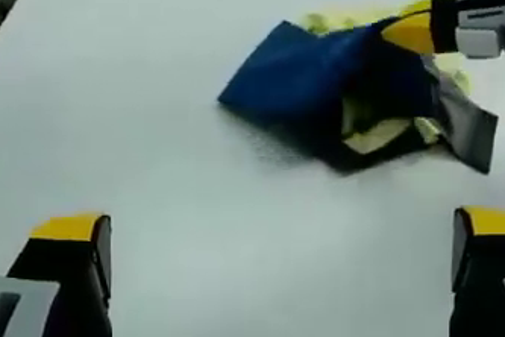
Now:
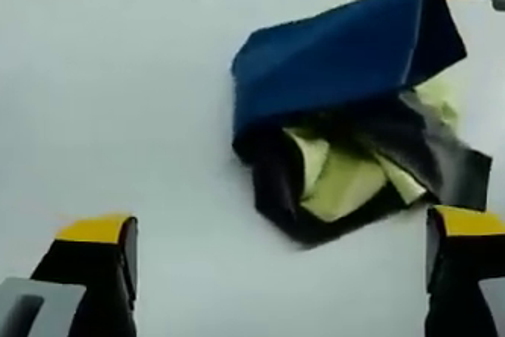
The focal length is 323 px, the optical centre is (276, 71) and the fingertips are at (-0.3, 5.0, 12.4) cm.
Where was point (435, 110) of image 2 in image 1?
[449, 75]
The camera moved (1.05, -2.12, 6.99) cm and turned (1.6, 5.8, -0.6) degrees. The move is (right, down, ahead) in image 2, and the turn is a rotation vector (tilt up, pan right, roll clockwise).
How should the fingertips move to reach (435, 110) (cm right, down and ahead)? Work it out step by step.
In image 1: (449, 75)
Lens distortion: too large to triangulate
Depth by eye ≈ 29.5 cm
Right of the camera ≈ 16.1 cm
Down from the camera ≈ 3.9 cm
From the fingertips = (right, down, depth) - fingertips = (16.1, 3.9, 29.5) - (-0.3, 5.0, 12.4) = (16.4, -1.1, 17.1) cm
Between the fingers? no
